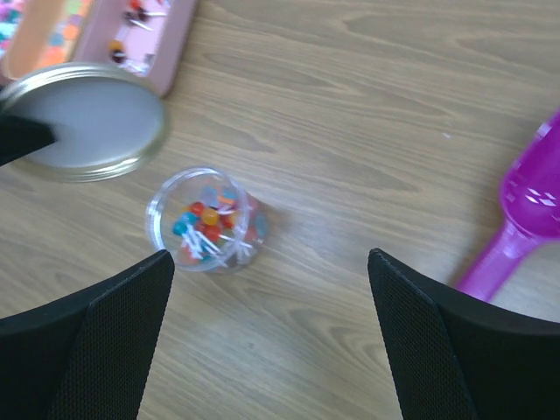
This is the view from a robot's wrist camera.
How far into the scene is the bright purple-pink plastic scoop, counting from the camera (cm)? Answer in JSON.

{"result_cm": 24.9}

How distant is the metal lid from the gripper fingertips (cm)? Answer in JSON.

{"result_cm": 11.6}

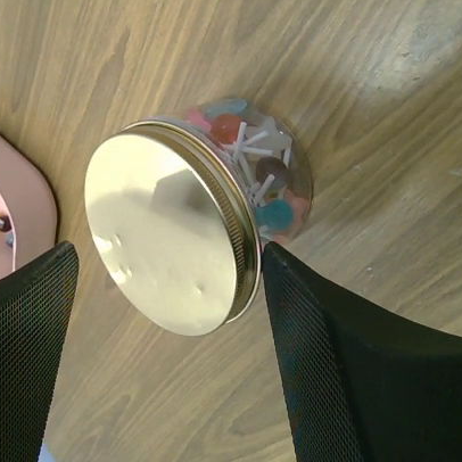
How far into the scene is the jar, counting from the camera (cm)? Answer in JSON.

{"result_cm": 14.1}

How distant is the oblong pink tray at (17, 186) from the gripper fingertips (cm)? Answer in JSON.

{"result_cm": 21.3}

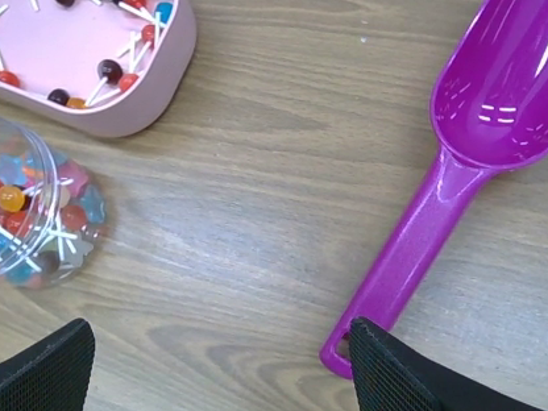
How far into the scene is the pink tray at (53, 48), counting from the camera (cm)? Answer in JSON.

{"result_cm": 33.2}

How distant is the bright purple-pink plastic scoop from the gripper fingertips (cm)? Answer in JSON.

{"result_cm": 20.2}

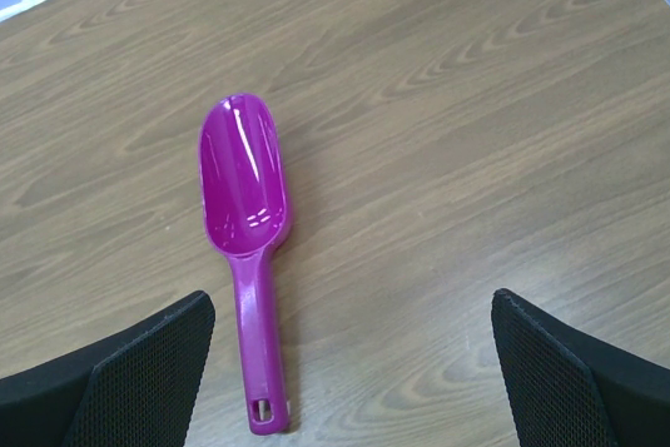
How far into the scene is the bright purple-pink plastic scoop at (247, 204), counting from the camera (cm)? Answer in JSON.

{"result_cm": 35.1}

